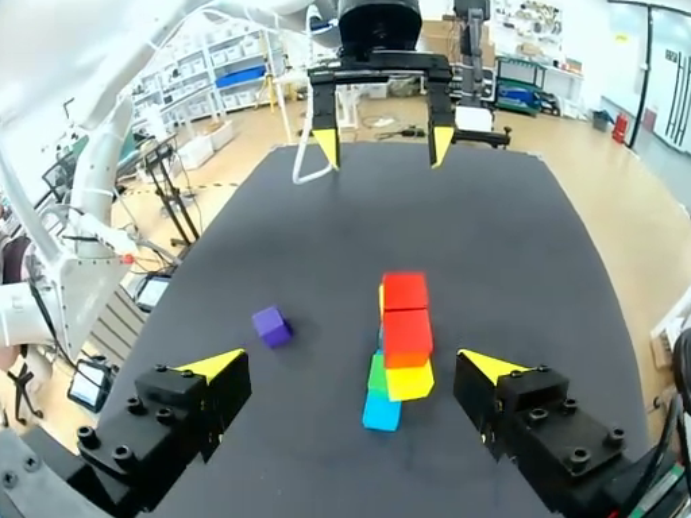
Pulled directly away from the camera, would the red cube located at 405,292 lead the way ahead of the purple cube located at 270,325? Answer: No
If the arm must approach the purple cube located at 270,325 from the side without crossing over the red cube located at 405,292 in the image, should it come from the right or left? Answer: Left
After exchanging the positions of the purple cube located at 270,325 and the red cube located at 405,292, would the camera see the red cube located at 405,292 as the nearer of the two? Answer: No
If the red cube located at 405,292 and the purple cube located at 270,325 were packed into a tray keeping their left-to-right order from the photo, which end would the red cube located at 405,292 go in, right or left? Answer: Right
